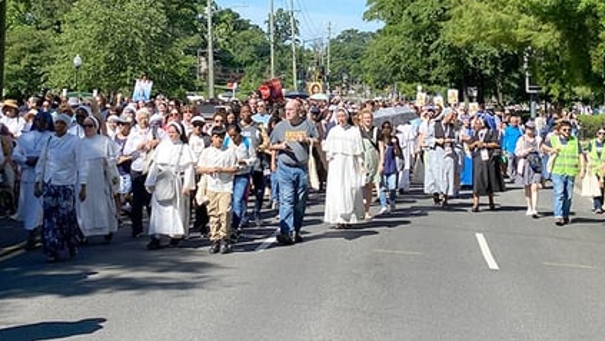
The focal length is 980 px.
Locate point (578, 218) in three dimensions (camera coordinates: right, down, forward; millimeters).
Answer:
(4768, 818, 17621)

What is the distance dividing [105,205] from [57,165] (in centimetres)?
168

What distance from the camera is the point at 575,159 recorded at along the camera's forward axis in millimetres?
16248

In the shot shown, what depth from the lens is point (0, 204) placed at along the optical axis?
15.6 meters

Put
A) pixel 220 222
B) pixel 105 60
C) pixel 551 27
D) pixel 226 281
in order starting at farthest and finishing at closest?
1. pixel 105 60
2. pixel 551 27
3. pixel 220 222
4. pixel 226 281

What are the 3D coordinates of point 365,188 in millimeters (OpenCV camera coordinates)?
(1074, 303, 17153)

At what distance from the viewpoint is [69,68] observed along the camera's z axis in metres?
47.7

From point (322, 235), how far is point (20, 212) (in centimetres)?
421

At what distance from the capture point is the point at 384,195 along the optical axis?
17949 mm

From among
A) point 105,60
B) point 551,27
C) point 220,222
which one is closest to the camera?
point 220,222

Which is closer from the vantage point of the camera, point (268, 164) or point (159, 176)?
point (159, 176)

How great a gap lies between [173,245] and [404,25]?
37933 mm

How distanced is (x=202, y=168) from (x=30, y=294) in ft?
12.2

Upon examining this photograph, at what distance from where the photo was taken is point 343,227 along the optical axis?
15042 millimetres

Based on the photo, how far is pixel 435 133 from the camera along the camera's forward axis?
739 inches

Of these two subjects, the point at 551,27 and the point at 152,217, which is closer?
the point at 152,217

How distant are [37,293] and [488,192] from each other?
1082 cm

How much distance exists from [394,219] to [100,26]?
101 feet

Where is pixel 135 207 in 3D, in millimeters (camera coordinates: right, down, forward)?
(-2380, 521, 13861)

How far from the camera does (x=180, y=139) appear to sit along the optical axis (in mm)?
12857

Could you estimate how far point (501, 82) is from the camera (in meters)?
52.0

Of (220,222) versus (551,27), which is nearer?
(220,222)

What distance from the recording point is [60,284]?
955cm
